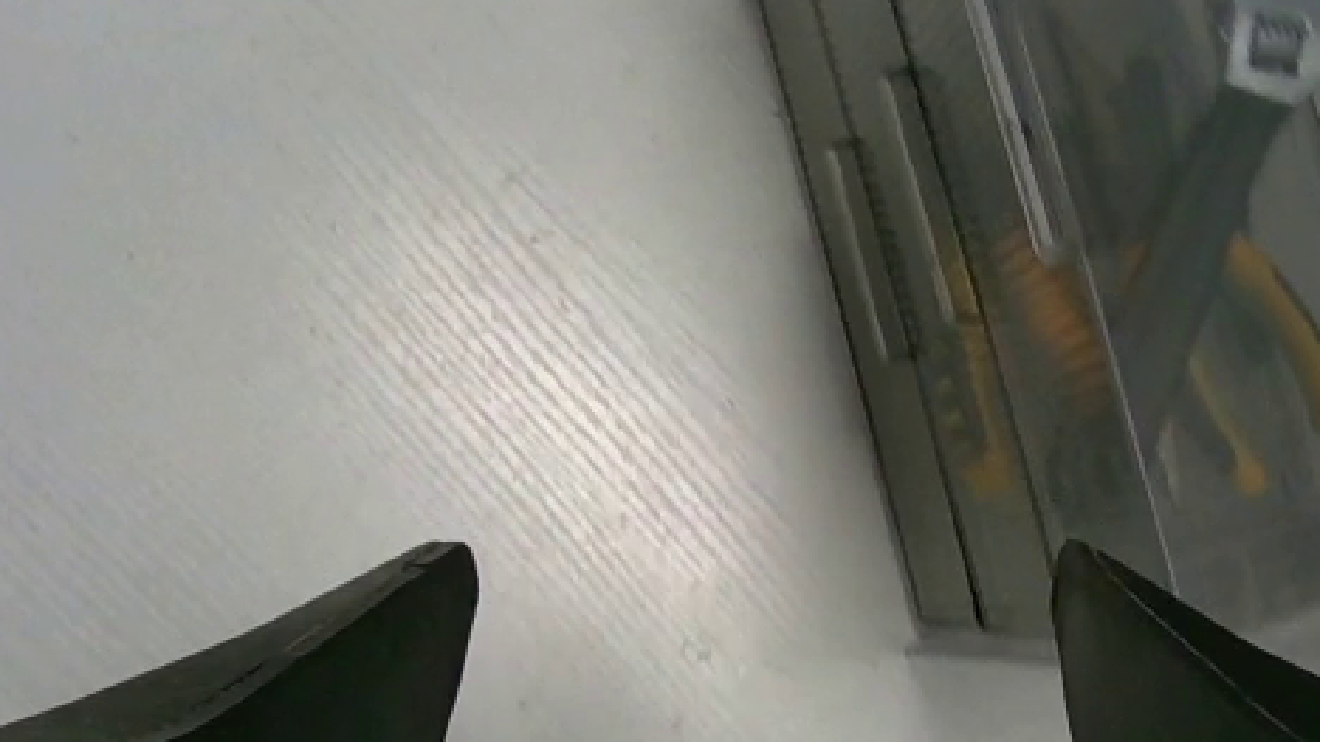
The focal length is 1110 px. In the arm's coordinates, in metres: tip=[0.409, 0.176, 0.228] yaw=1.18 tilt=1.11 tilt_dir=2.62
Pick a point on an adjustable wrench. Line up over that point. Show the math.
Adjustable wrench: at (1236, 148)
Going straight down, the gripper lands at: (613, 633)
Error right in the image: about 0.149 m
Error up in the image: about 0.127 m
Image right, in the arm's axes = (cos(yaw), sin(yaw)) = (cos(1.18), sin(1.18)) = (0.381, 0.925)
Image up, in the arm's axes = (-sin(yaw), cos(yaw)) = (-0.925, 0.381)
Move = error right * image right + error up * image up = 0.149 * (0.381, 0.925) + 0.127 * (-0.925, 0.381) = (-0.061, 0.186) m
New position = tip + move = (0.409, 0.176) + (-0.061, 0.186) = (0.348, 0.362) m
Distance to move = sqrt((-0.061)^2 + 0.186^2) = 0.196 m
Lined up already (within 0.02 m)? 0.196 >= 0.02, so no
